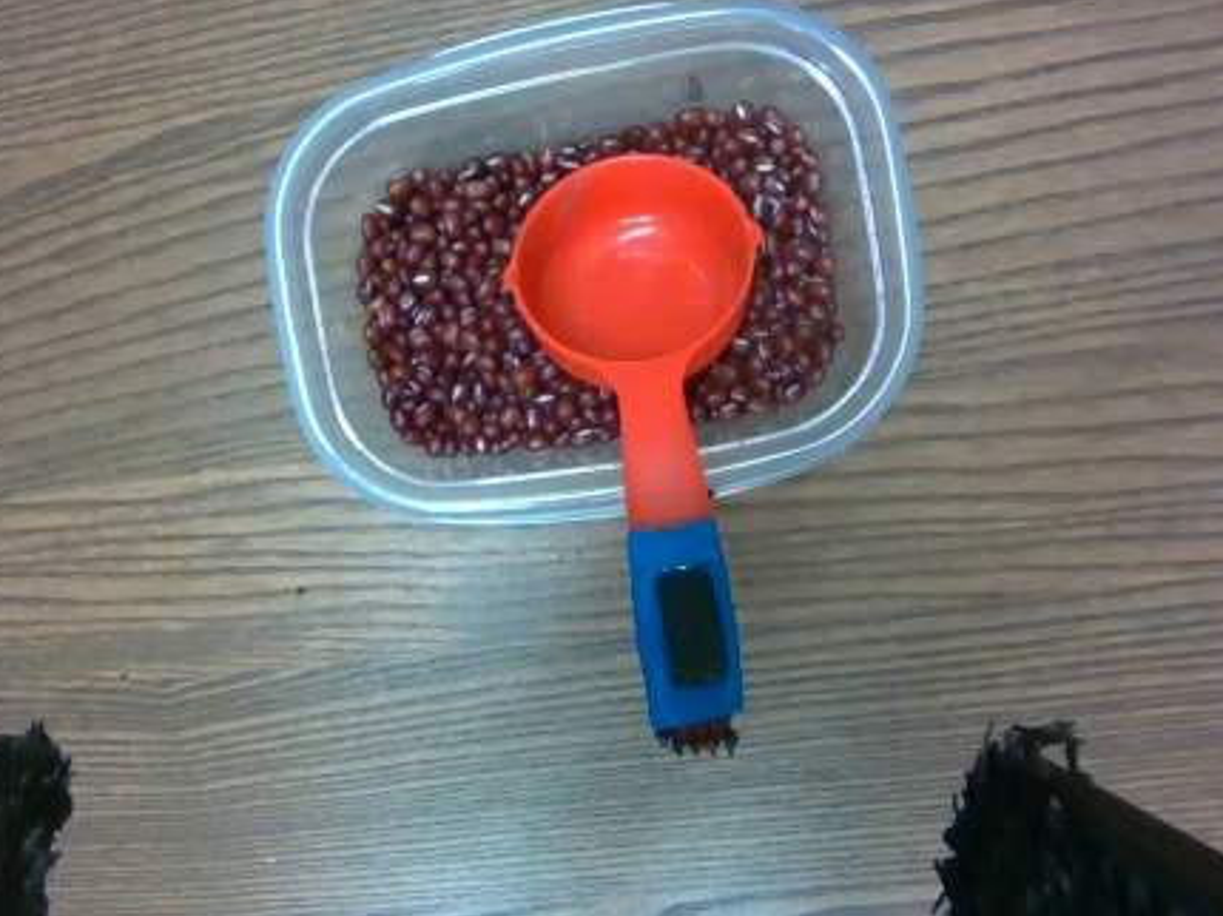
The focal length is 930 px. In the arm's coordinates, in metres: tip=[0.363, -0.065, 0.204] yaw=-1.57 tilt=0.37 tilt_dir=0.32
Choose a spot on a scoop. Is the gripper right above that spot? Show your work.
Scoop: at (635, 248)
Where the gripper would land: (601, 506)
Error right in the image ≈ 0.010 m
Error up in the image ≈ 0.080 m
Image right, in the arm's axes = (cos(yaw), sin(yaw)) = (cos(-1.57), sin(-1.57)) = (0.001, -1.000)
Image up, in the arm's axes = (-sin(yaw), cos(yaw)) = (1.000, 0.001)
Move = error right × image right + error up × image up = 0.010 × (0.001, -1.000) + 0.080 × (1.000, 0.001) = (0.080, -0.010) m
New position = tip + move = (0.363, -0.065) + (0.080, -0.010) = (0.443, -0.075) m
Length of the move = √(0.080² + (-0.010)²) = 0.081 m
Lined up (within 0.02 m)? 0.081 ≥ 0.02, so no
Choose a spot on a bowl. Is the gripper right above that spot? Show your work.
Bowl: at (578, 78)
Where the gripper would land: (601, 506)
Error right in the image ≈ -0.004 m
Error up in the image ≈ 0.118 m
Image right, in the arm's axes = (cos(yaw), sin(yaw)) = (cos(-1.57), sin(-1.57)) = (0.001, -1.000)
Image up, in the arm's axes = (-sin(yaw), cos(yaw)) = (1.000, 0.001)
Move = error right × image right + error up × image up = -0.004 × (0.001, -1.000) + 0.118 × (1.000, 0.001) = (0.118, 0.004) m
New position = tip + move = (0.363, -0.065) + (0.118, 0.004) = (0.481, -0.061) m
Length of the move = √(0.118² + 0.004²) = 0.118 m
Lined up (within 0.02 m)? 0.118 ≥ 0.02, so no
